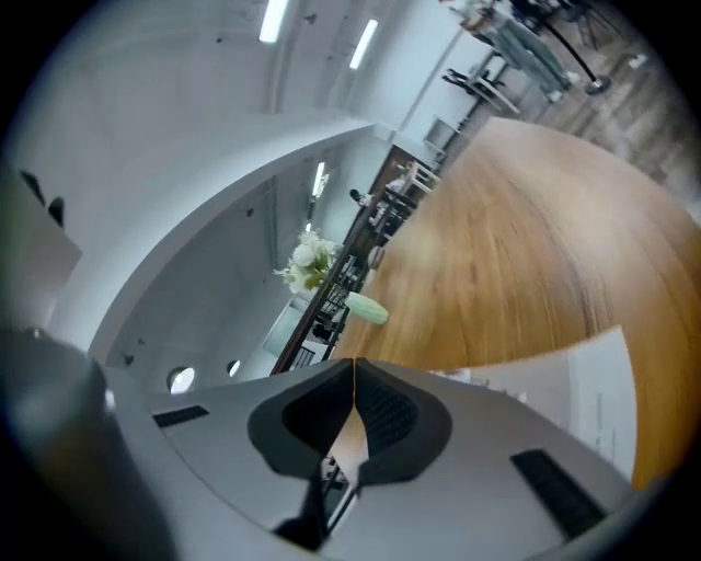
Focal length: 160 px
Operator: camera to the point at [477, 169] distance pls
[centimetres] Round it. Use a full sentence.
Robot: Looking through the camera, the point at [477, 169] is about 35 cm away.
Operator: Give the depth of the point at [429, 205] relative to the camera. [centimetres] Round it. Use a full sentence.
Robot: From the viewpoint of this photo, the point at [429, 205] is 61 cm away.
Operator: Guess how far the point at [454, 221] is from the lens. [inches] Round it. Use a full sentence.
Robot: Measured from the camera, the point at [454, 221] is 14 in away.
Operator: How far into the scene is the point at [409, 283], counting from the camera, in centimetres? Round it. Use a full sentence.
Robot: The camera is separated from the point at [409, 283] by 44 cm.
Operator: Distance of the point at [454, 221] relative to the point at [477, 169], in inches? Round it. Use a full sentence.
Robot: Measured point to point, the point at [477, 169] and the point at [454, 221] are 8 in apart.
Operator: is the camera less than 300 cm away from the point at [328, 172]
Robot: no
